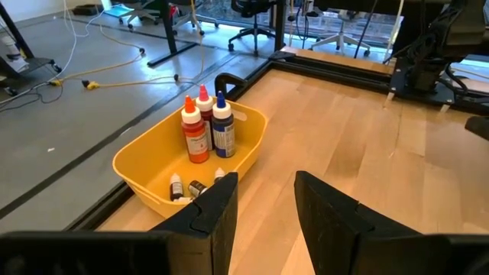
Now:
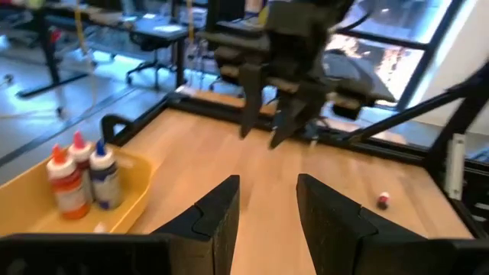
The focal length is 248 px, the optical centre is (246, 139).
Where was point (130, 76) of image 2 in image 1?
[232, 43]
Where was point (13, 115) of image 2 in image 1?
[145, 81]
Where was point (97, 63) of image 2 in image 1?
[204, 33]
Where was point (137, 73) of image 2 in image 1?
[238, 40]
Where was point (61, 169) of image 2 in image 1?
[192, 117]
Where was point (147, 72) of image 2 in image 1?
[247, 39]
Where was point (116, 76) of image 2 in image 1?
[220, 43]
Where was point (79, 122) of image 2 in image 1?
[191, 87]
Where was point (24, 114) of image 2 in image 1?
[152, 81]
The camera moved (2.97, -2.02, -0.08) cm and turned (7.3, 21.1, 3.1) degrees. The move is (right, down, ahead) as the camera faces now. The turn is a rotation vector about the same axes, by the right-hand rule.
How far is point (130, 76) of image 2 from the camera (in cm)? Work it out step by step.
In image 1: (232, 43)
Lens distortion: small
With the camera's turn undone = (232, 43) rotated by (-7.3, -21.1, -3.1) degrees = (132, 74)
Parallax in x = 132 - 130 = 2 px, too small to triangulate
Depth ≈ 309.5 cm
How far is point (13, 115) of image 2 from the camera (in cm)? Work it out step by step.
In image 1: (145, 81)
Lens distortion: small
With the camera's turn undone = (145, 81) rotated by (-7.3, -21.1, -3.1) degrees = (14, 113)
Parallax in y = 113 - 115 = -2 px, too small to triangulate
Depth ≈ 201.0 cm
